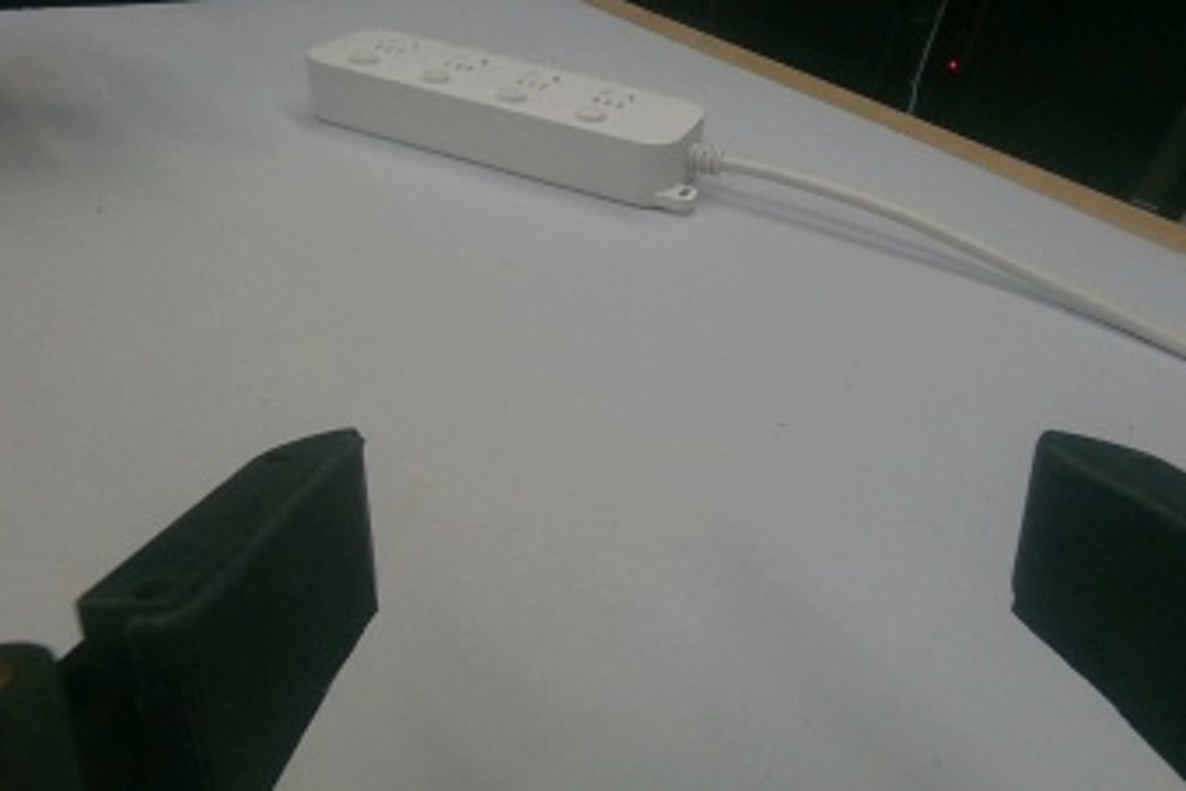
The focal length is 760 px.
- the power strip at (589, 134) distance to camera (cm): 35
- length of the power strip at (589, 134) (cm): 20
